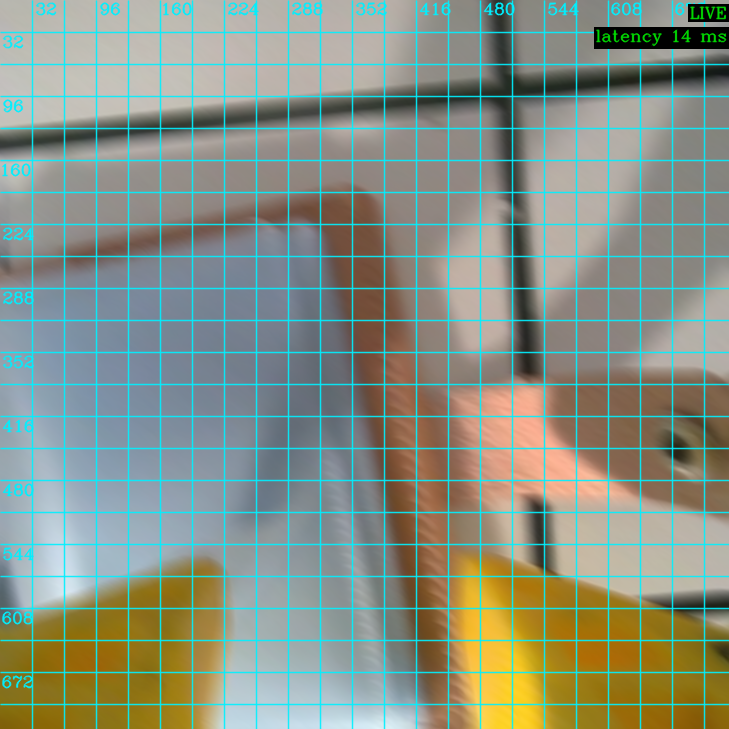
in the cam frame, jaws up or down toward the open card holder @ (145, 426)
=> Up
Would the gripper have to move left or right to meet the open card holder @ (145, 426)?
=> Left
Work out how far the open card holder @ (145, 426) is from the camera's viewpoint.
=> Around 0.108 m
